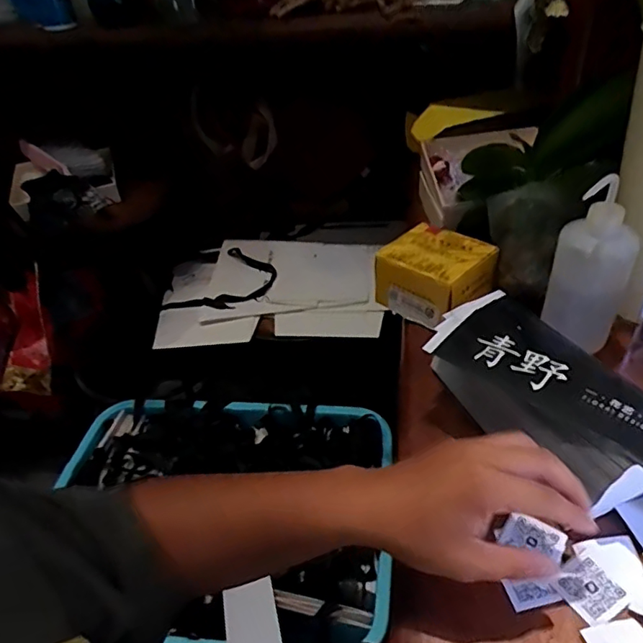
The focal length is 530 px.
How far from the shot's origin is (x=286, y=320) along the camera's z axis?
3.488ft

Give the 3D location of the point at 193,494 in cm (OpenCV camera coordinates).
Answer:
(-10.2, 13.8, 41.8)

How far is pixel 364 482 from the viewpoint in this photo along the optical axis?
389mm

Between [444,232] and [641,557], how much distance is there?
41.8 centimetres

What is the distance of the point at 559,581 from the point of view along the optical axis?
1.324ft

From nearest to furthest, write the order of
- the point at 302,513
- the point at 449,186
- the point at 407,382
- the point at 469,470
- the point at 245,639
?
the point at 469,470 < the point at 302,513 < the point at 407,382 < the point at 245,639 < the point at 449,186

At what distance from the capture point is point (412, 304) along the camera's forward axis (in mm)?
649

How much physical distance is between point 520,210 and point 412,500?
1.379ft

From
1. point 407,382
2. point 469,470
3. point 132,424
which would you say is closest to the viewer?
point 469,470

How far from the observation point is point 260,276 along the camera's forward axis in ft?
3.727

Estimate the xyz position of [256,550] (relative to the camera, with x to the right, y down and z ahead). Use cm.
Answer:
(-4.9, 17.4, 39.8)

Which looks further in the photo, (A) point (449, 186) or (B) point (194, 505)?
(A) point (449, 186)

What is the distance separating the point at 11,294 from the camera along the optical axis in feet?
4.806

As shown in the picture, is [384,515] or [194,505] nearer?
[384,515]

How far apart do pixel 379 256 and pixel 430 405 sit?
200 mm

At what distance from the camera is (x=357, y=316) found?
1.043 m

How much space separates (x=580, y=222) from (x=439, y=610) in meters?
0.389

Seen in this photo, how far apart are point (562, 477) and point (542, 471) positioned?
16 millimetres

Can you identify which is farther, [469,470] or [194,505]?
[194,505]

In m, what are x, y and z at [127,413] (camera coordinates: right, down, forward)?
(-0.397, 0.189, 1.076)

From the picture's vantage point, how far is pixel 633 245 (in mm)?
517

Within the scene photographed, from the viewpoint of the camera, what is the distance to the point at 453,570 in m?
0.352
